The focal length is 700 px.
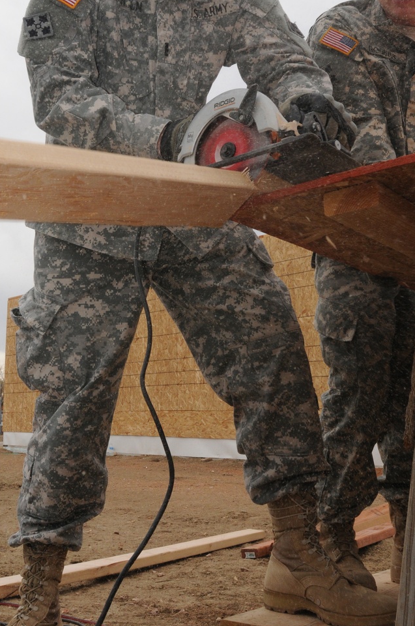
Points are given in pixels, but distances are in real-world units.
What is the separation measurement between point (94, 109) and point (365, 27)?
1.38 metres

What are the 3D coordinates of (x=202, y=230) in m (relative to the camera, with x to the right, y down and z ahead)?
(-0.01, -0.25, 2.12)

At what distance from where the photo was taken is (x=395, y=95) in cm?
264

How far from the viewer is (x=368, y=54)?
8.52ft

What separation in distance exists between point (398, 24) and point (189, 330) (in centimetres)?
148

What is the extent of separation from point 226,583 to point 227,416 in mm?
7638

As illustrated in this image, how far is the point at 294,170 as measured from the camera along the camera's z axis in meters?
1.57

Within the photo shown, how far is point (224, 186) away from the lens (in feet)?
4.56

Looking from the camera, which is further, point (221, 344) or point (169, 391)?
point (169, 391)

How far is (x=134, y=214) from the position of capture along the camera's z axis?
4.80 ft

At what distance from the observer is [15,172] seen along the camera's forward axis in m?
1.14

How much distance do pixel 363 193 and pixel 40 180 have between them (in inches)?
25.9

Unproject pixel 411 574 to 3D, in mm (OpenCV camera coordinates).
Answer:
(454, 581, 1649)

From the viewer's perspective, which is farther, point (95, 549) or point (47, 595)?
point (95, 549)

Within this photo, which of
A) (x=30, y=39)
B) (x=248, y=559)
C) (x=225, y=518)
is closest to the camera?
(x=30, y=39)

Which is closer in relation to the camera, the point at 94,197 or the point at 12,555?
the point at 94,197

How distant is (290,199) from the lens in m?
1.48

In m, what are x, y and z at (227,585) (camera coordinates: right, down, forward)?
(0.09, 1.27, 3.43)

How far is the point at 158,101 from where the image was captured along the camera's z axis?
229cm

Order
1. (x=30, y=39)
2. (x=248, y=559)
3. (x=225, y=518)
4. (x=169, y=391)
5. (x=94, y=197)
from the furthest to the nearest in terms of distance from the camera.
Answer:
(x=169, y=391), (x=225, y=518), (x=248, y=559), (x=30, y=39), (x=94, y=197)

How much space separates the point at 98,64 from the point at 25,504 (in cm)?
143

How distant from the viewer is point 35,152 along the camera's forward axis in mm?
1158

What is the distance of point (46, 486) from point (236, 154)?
118cm
